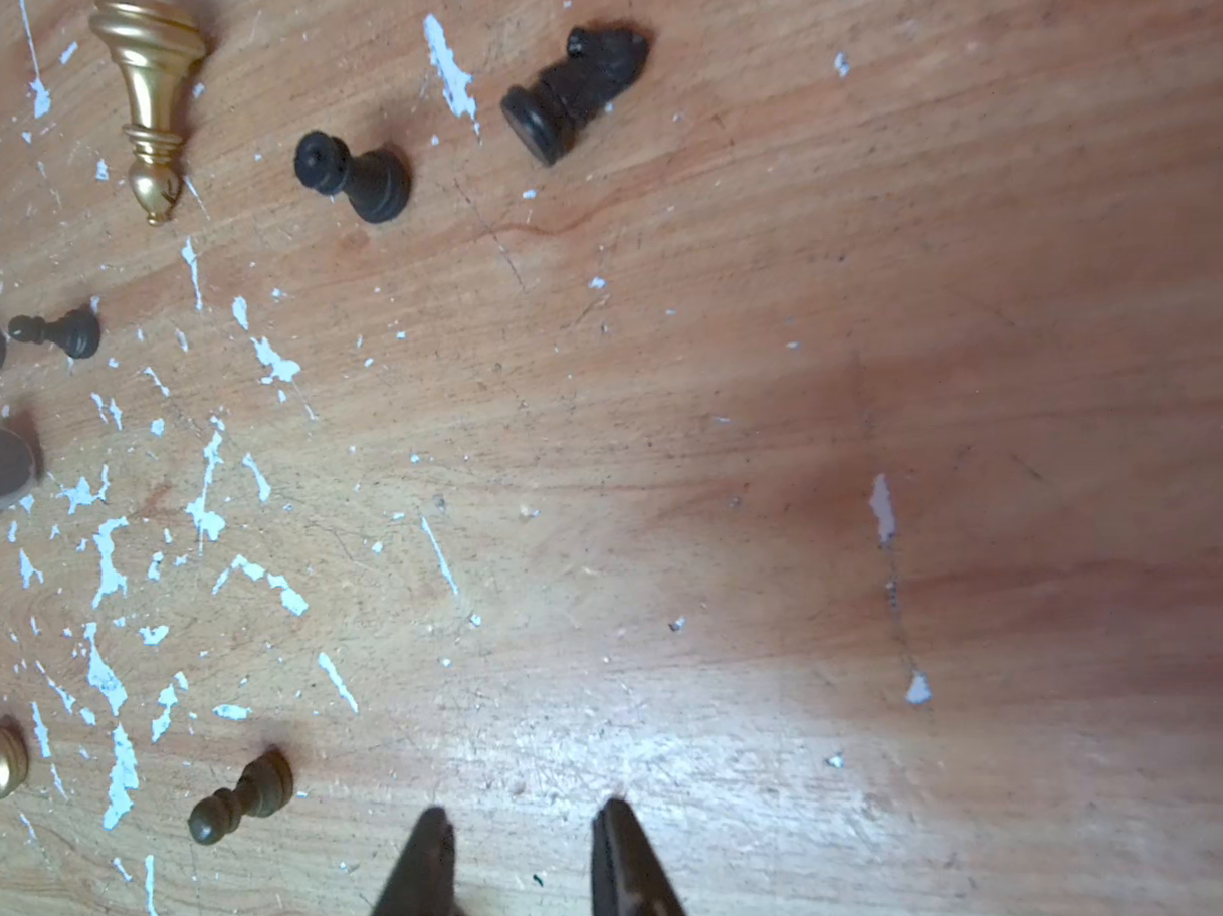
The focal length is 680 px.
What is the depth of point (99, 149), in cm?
23.3
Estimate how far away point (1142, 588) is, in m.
0.12
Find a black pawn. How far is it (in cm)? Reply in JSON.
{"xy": [331, 172], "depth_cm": 15.7}
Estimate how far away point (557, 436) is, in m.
0.16
